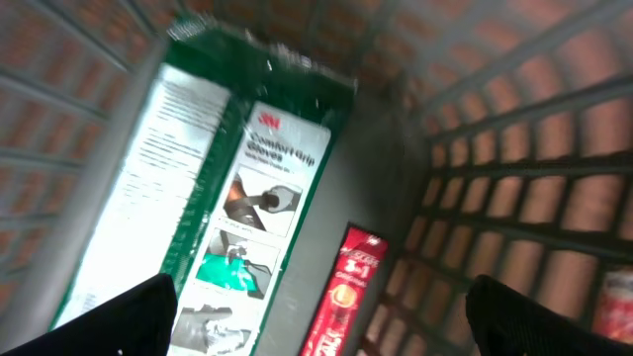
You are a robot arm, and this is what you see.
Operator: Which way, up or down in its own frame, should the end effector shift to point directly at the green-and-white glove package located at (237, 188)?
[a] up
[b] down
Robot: [b]
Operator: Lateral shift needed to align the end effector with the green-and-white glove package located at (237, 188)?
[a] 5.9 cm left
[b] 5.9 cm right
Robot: [a]
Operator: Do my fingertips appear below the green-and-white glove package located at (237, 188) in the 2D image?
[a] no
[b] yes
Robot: [b]
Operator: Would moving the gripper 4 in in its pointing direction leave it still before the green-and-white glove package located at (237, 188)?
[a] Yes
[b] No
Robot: [a]
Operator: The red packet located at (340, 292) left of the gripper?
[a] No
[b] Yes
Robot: [a]
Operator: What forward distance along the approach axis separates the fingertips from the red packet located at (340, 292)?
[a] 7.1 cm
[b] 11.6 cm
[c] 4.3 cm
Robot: [b]
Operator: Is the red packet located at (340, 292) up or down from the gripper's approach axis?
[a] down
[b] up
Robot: [a]
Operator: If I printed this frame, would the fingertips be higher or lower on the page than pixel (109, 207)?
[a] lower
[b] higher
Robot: [a]
